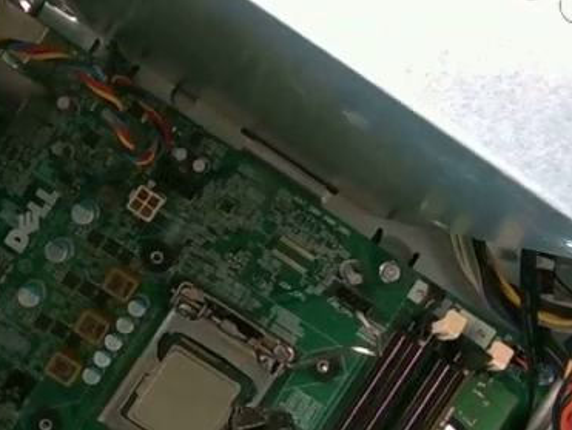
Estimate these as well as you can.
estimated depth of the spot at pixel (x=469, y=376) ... 0.23 m
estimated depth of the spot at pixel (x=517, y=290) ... 0.24 m
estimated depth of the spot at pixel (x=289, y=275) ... 0.23 m
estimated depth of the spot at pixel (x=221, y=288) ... 0.23 m
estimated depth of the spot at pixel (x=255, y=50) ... 0.11 m
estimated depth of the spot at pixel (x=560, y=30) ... 0.09 m
